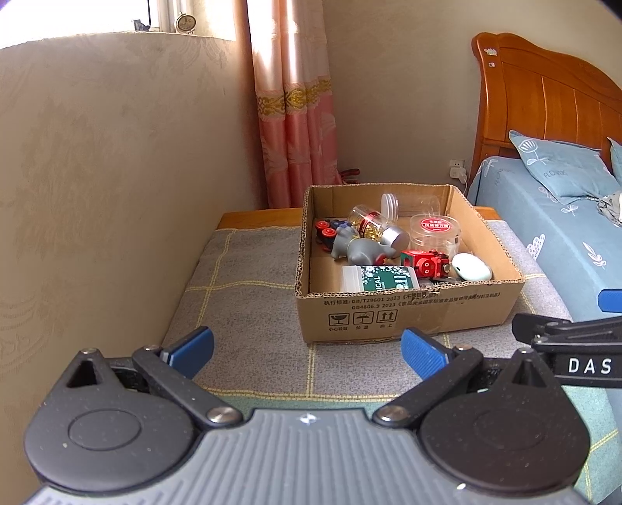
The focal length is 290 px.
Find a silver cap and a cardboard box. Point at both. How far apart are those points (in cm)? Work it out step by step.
Silver cap: at (393, 237), depth: about 36.4 cm
Cardboard box: at (331, 316), depth: about 27.8 cm
Offset in the image plane: about 12.2 cm
Depth offset = 36.4 - 27.8 = 8.6 cm
Straight-line distance = sqrt(offset in the image plane^2 + depth offset^2) = sqrt(12.2^2 + 8.6^2) = 14.9 cm
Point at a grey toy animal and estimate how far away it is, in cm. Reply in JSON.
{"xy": [361, 251], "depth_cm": 33.4}
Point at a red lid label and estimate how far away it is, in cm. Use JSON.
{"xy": [437, 225], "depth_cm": 37.2}
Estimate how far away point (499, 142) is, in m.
1.039
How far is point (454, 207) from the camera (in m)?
0.444
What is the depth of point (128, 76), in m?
0.226
